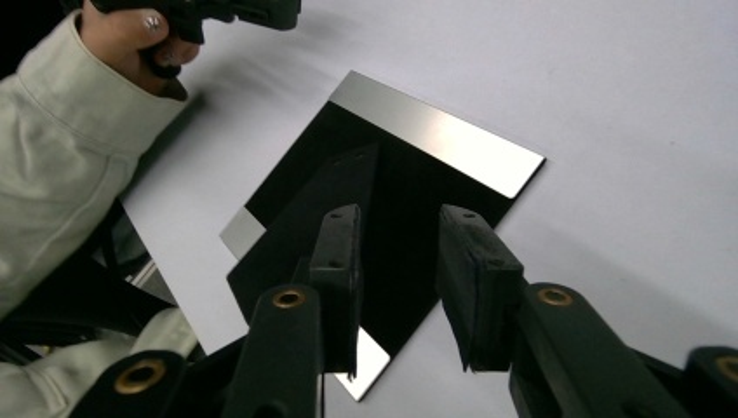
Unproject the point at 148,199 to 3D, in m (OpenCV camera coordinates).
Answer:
(-0.195, -0.008, 0.335)

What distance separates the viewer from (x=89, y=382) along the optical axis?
282 mm

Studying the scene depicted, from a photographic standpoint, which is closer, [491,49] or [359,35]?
[491,49]

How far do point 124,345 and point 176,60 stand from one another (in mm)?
250

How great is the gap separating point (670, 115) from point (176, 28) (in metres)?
0.312

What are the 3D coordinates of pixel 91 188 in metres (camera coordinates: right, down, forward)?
(-0.235, -0.017, 0.319)

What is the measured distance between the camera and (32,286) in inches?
13.53

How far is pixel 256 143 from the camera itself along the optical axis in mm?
300

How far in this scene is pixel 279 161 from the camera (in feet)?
0.923

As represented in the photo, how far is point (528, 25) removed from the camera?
0.233m

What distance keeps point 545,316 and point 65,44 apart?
341 millimetres

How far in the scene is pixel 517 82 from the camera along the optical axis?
0.221 metres

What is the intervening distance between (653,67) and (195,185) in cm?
31.8

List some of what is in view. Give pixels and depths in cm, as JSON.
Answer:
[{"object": "plate", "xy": [436, 131], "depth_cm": 23.2}]

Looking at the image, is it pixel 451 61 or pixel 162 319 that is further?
pixel 162 319

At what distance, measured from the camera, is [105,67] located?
0.269m

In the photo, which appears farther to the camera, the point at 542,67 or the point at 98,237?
the point at 98,237

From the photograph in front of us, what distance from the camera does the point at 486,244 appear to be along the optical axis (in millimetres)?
82
